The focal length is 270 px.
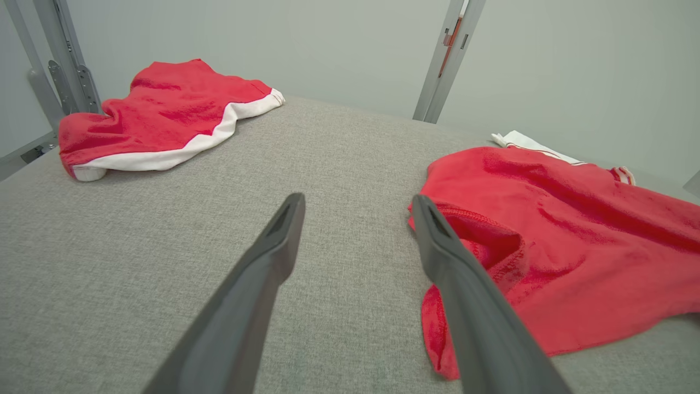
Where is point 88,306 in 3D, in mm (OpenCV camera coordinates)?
(-160, 72, 156)

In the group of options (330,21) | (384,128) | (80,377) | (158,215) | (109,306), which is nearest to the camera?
(80,377)

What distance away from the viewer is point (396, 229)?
242mm

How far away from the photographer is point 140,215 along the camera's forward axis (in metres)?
0.209

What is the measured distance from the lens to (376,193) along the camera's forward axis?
273mm

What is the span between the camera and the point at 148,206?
8.55 inches

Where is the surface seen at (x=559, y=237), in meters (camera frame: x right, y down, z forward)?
(0.210, 0.048, 0.262)

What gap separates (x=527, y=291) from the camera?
0.211 meters

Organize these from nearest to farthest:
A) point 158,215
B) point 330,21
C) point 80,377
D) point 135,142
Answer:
point 80,377 < point 158,215 < point 135,142 < point 330,21

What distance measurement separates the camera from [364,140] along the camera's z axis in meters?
0.359

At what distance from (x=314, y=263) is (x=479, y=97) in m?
0.744

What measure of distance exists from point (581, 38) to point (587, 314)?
0.766m

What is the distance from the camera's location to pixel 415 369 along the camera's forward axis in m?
0.166

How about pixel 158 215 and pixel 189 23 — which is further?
pixel 189 23

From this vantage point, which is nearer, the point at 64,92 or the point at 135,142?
the point at 135,142

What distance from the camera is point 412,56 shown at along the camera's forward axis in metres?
0.695

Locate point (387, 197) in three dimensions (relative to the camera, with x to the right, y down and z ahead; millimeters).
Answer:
(39, 9, 272)

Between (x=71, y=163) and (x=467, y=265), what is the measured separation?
302 mm

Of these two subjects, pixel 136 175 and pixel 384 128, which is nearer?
pixel 136 175

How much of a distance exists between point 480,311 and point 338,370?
13.1cm

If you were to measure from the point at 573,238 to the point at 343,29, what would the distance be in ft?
2.122

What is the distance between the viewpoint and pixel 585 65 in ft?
2.249

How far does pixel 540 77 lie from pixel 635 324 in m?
0.711
